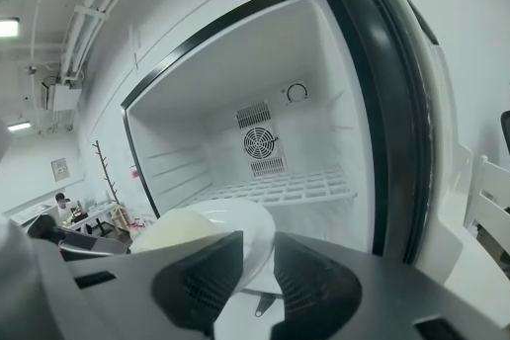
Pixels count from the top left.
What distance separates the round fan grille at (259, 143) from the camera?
37.0 centimetres

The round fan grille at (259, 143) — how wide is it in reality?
8.0 centimetres

